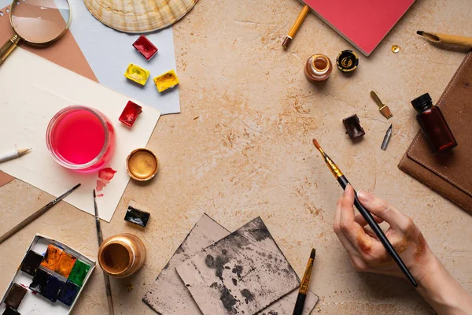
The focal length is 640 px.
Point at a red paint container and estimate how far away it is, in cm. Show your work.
Pixel: (81, 138)
Edges: (47, 126), (114, 150)
Apparent size = √((114 - 47)² + (150 - 126)²) = 71 px
Physical size ≈ 7.6 cm
Depth = focal length × physical size / apparent size = 640 × 7.6 / 71 = 68.5 cm
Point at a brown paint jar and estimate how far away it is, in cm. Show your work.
Pixel: (121, 255)
Edges: (99, 264), (144, 246)
Apparent size = √((144 - 99)² + (264 - 246)²) = 48 px
Physical size ≈ 5.0 cm
Depth = focal length × physical size / apparent size = 640 × 5.0 / 48 = 66.7 cm
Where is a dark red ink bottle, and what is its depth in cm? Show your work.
Pixel: (433, 124)
Edges: (418, 97), (447, 149)
Apparent size = √((447 - 418)² + (149 - 97)²) = 60 px
Physical size ≈ 6.3 cm
Depth = focal length × physical size / apparent size = 640 × 6.3 / 60 = 67.2 cm
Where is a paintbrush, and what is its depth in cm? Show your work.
Pixel: (366, 215)
Edges: (313, 139), (417, 286)
Apparent size = √((417 - 313)² + (286 - 139)²) = 180 px
Physical size ≈ 17.7 cm
Depth = focal length × physical size / apparent size = 640 × 17.7 / 180 = 62.9 cm
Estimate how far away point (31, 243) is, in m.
0.69
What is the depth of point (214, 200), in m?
0.70
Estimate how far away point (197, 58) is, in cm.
70.2
